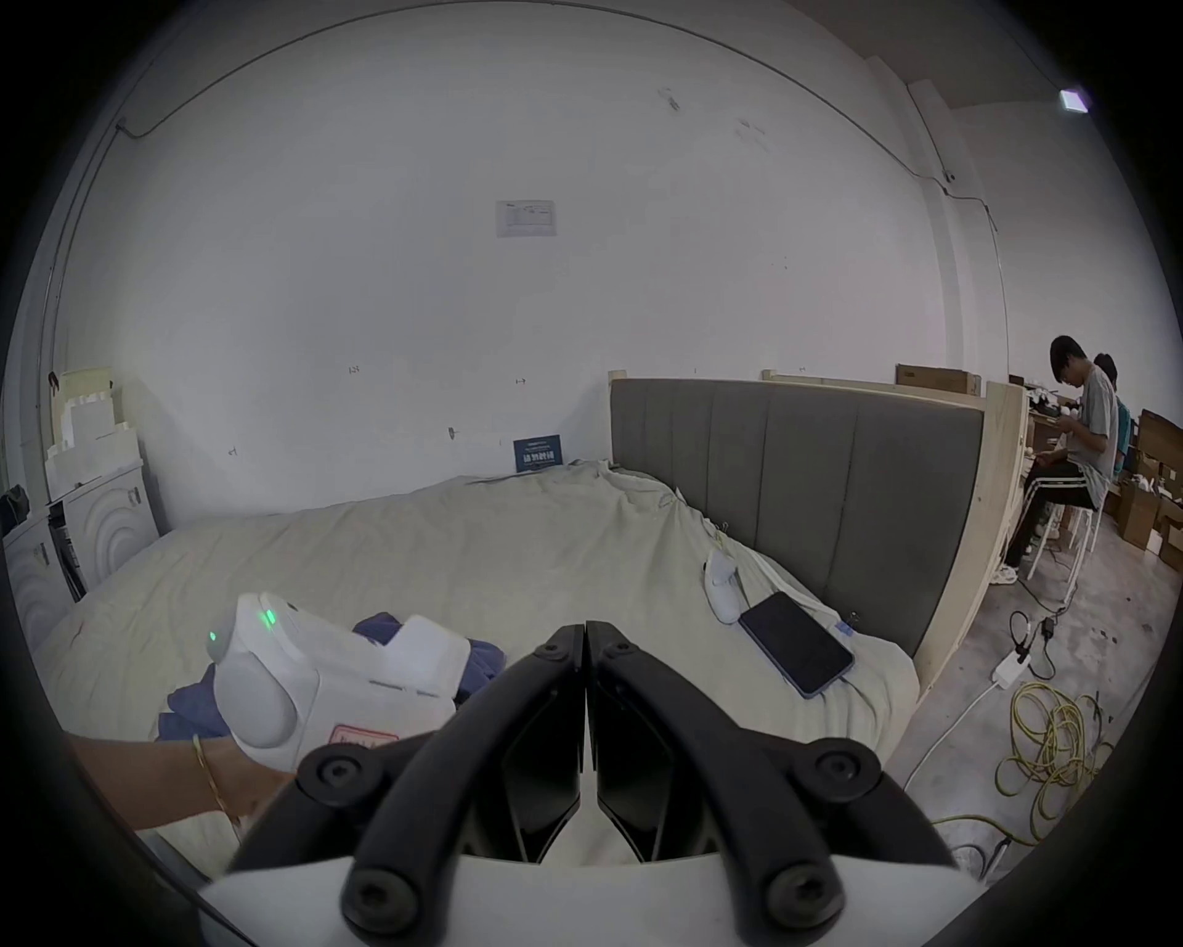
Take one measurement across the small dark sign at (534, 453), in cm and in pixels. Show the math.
Physical span ~ 17.5 cm
Endpoints: (515, 456), (561, 450)
Span in pixels = sqrt((561 - 515)**2 + (456 - 450)**2) = 46 px
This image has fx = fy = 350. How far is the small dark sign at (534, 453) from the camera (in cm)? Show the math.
Distance = focal length * physical span / span in pixels = 350 * 17.5 / 46 = 133.2 cm
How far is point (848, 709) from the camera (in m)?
0.25
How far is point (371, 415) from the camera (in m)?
1.08
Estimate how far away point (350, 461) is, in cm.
108.9
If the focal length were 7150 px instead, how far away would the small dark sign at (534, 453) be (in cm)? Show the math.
Distance = focal length * physical span / span in pixels = 7150 * 17.5 / 46 = 2720.1 cm
